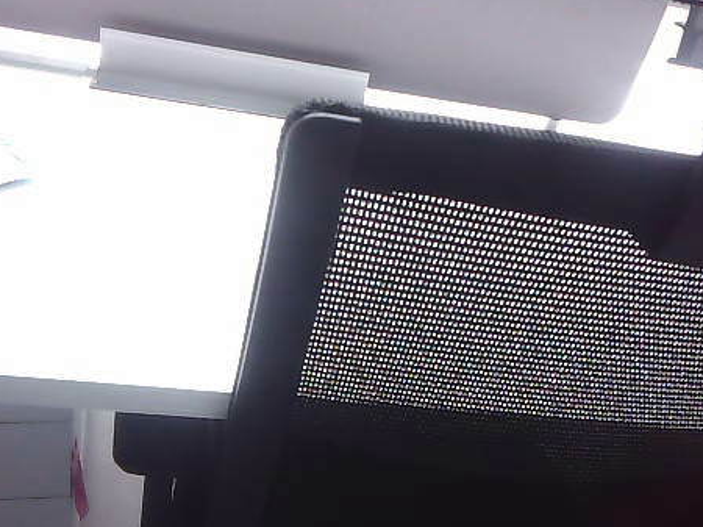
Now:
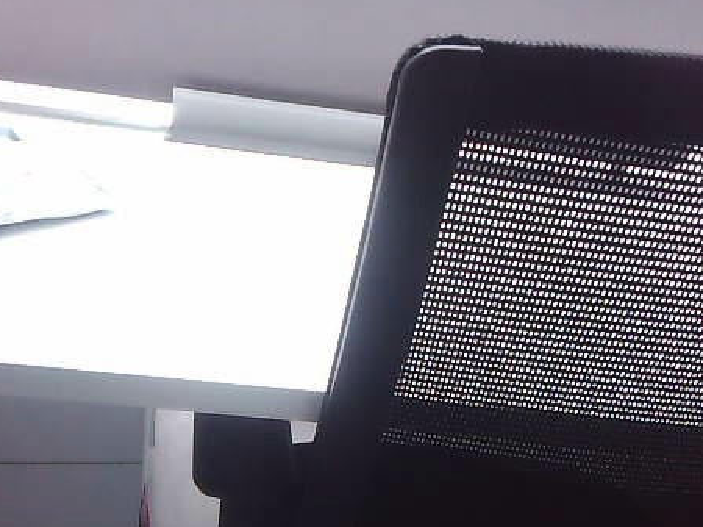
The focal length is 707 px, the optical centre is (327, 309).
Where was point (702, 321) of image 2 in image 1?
[570, 343]
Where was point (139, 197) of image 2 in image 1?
[60, 161]
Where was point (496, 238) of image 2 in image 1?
[382, 275]
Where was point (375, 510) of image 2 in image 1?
[281, 495]
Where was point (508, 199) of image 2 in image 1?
[391, 243]
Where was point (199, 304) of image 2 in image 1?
[116, 290]
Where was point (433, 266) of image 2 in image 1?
[325, 296]
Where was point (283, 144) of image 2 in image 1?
[214, 92]
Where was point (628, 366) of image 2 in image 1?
[506, 379]
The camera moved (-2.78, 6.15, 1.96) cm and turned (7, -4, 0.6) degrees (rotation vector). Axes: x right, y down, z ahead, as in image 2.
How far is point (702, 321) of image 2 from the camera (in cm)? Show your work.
In image 1: (570, 343)
Lens distortion: small
Without the rotation = (570, 343) rotated by (-7, 4, -0.6) degrees = (631, 430)
Disparity in y = 430 − 321 = 109 px
Pixels from centre = 430 − 309 = 121 px
Depth = (focal length × move down − pixels from centre × move ahead) ÷ disparity = (707 × 6.15 − 121 × 1.96) ÷ 109 = (4348.05 − 237.16) ÷ 109 = 4110.89 ÷ 109 = 37.7 cm
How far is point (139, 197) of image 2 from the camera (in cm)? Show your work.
In image 1: (60, 161)
Lens distortion: small
Without the rotation = (60, 161) rotated by (-7, 4, -0.6) degrees = (118, 254)
Disparity in y = 254 − 197 = 57 px
Pixels from centre = 254 − 309 = -55 px
Depth = (focal length × move down − pixels from centre × move ahead) ÷ disparity = (707 × 6.15 − (-55) × 1.96) ÷ 57 = (4348.05 − (-107.8)) ÷ 57 = 4455.85 ÷ 57 = 78.2 cm
